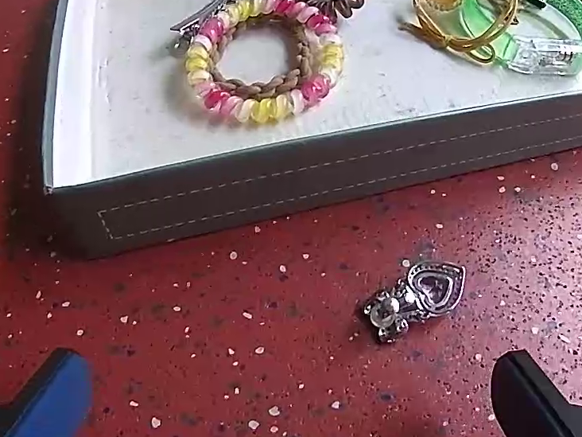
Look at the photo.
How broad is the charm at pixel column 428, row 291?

1.5 cm

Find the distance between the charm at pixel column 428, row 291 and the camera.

14.1 cm

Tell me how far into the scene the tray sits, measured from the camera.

18.1 cm

